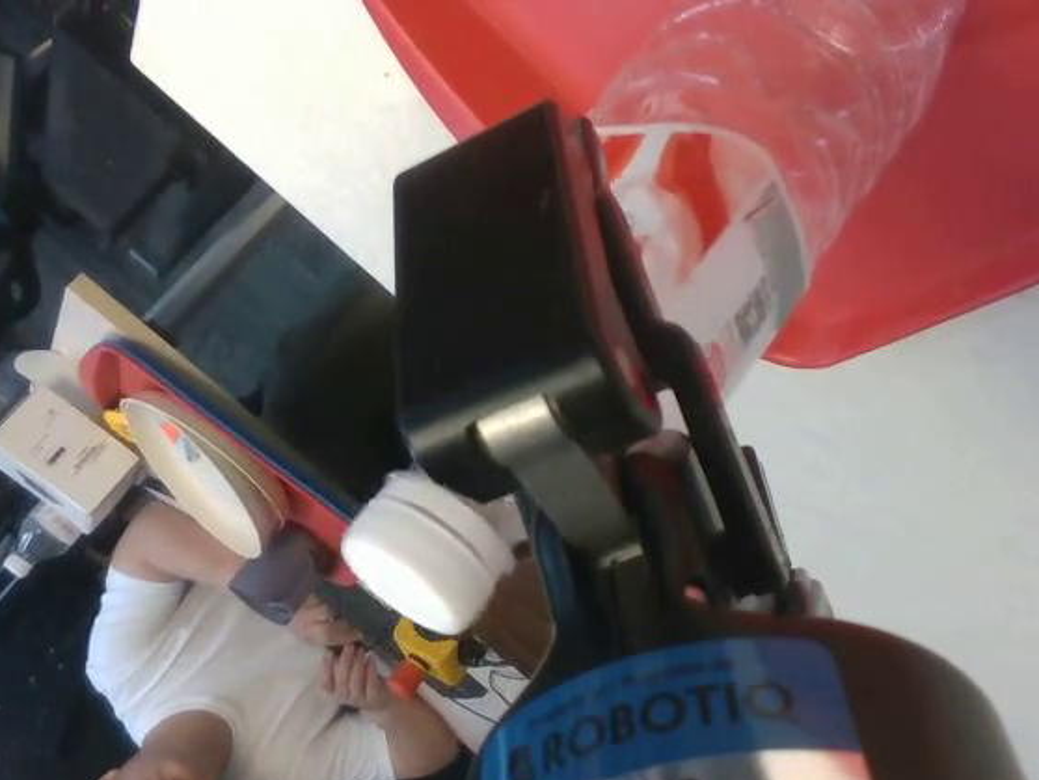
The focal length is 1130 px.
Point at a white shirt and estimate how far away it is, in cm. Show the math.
Position in the image: (174, 650)
Opposite edges: (96, 622), (393, 776)
Span in the image = sqrt((393 - 96)**2 + (776 - 622)**2) = 335 px
True span ~ 53.3 cm
Distance from the camera = focal length * true span / span in the image = 1130 * 53.3 / 335 = 179.8 cm
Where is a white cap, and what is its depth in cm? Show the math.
Position in the image: (418, 548)
Opposite edges: (364, 509), (489, 597)
Span in the image = sqrt((489 - 364)**2 + (597 - 509)**2) = 153 px
True span ~ 3.2 cm
Distance from the camera = focal length * true span / span in the image = 1130 * 3.2 / 153 = 23.6 cm
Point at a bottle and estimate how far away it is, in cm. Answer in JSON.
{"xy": [760, 112], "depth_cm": 25.6}
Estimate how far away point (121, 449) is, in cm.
136.6
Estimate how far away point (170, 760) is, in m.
1.650
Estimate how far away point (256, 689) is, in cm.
179.8
